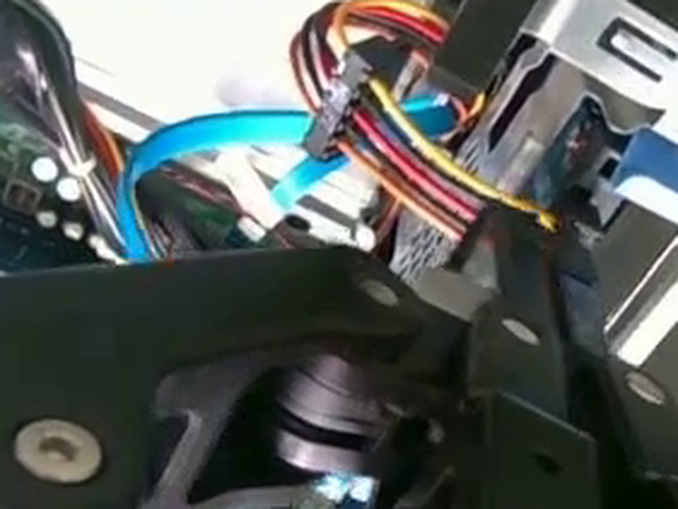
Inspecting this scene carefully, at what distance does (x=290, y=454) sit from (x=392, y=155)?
79mm

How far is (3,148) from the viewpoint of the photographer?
33.3 centimetres

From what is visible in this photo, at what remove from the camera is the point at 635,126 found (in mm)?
159

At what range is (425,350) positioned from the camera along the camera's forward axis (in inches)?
4.61

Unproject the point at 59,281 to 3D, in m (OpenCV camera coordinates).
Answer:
(-0.025, 0.003, 0.091)

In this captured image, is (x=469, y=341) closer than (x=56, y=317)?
No

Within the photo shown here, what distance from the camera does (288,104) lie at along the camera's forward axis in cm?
33.1

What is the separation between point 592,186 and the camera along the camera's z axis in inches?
6.68

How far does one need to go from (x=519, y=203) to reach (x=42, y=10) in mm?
152

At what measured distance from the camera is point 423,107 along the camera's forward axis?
22.0 cm

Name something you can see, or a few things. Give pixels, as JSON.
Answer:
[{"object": "blue data cable", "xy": [206, 133]}]

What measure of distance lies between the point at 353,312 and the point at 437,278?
2.2 cm

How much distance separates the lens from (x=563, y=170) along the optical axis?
17.6cm

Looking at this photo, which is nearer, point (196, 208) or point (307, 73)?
point (307, 73)

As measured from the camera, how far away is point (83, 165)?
0.874 feet

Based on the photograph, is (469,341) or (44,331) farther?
(469,341)

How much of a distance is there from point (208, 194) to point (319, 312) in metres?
0.192

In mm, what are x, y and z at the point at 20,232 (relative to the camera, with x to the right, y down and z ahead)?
(-105, -7, 336)
